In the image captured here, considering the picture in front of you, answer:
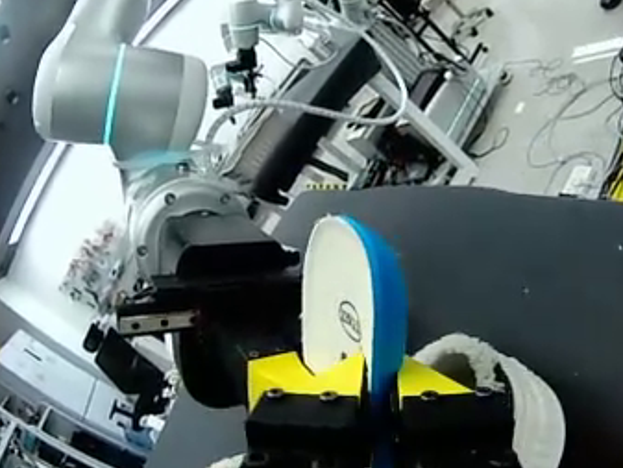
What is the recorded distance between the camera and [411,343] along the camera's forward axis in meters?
0.236

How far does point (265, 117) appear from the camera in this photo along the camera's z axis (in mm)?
1252

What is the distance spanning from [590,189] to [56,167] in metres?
5.276

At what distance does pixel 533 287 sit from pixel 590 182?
3.656ft

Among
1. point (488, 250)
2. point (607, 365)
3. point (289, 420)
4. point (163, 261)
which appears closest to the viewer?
point (289, 420)

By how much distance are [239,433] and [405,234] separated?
0.267m

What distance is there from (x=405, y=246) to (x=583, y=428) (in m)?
0.201

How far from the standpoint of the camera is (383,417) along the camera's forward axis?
94 mm

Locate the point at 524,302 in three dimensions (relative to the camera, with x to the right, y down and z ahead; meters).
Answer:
(0.107, 0.037, 0.176)

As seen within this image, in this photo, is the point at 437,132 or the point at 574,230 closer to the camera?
the point at 574,230

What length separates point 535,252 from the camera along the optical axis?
0.186 metres

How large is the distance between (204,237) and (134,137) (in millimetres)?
156

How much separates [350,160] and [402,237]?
1918mm

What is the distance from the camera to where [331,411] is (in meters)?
0.079

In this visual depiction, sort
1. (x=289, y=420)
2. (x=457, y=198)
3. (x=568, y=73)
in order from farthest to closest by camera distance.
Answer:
(x=568, y=73) → (x=457, y=198) → (x=289, y=420)

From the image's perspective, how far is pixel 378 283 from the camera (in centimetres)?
10.2

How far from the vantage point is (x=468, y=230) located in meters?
0.246

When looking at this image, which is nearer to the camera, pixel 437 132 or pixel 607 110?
pixel 607 110

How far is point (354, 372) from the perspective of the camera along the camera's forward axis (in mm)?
99

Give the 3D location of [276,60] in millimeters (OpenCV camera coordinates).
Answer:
(-375, -1605, 3395)

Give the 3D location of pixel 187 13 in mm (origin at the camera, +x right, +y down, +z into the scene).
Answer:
(-1672, -2686, 4184)

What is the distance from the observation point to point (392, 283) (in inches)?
4.01

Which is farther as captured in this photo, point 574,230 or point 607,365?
point 574,230
